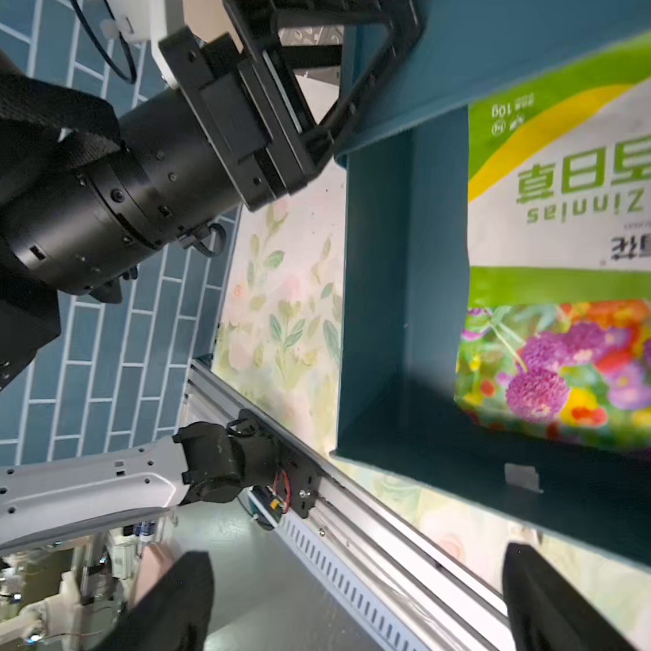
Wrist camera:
Q1. Suppose you drive the end effector forward by 100 mm. Would you still come up short of the pulled-out teal drawer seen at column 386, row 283?
a. No b. Yes
A1. b.

Q2. Per the end effector's camera, does it need to go up or down to point at the pulled-out teal drawer?
a. up b. down
A2. a.

Q3. If the gripper moves 200 mm in the direction it points, is it still short of the green-white seed bag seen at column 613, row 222, or not?
a. No b. Yes
A3. a.

Q4. In gripper terms, how much left/right and up/down until the tool tip points at the green-white seed bag?
a. 113 mm to the right, 56 mm up b. 113 mm to the left, 56 mm down c. 113 mm to the right, 56 mm down d. 113 mm to the left, 56 mm up
A4. a.

Q5. how much do we shift the wrist sideways to center the fingers on the pulled-out teal drawer
a. 23 mm to the left b. 23 mm to the right
A5. b.

